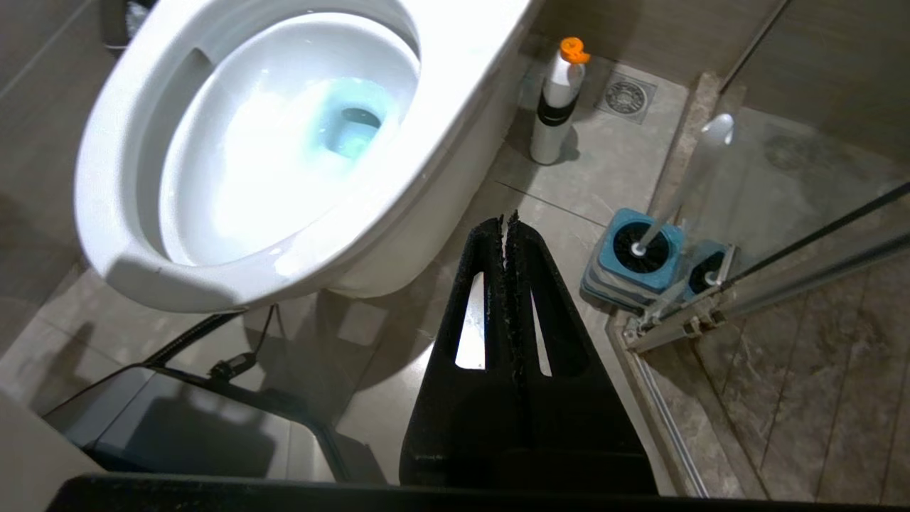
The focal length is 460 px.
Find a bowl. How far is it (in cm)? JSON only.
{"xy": [114, 163], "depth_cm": 45.7}
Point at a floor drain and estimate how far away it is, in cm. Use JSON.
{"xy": [625, 96], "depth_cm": 93.4}
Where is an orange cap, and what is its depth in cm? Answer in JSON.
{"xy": [571, 50], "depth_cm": 63.8}
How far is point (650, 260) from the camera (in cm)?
64.1
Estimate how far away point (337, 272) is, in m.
0.438
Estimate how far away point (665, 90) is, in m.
0.936
